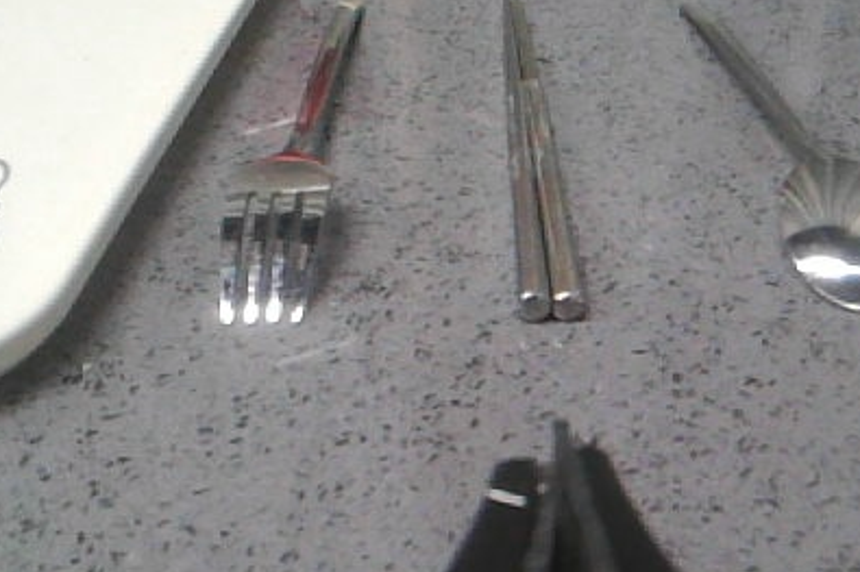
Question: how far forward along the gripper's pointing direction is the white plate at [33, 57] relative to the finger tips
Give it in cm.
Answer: about 23.6cm

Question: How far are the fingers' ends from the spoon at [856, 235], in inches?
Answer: about 6.6in

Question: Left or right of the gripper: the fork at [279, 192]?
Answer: left

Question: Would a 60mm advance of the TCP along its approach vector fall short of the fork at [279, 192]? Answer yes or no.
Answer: yes

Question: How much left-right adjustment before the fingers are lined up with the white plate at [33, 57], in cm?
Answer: left by 16.2cm

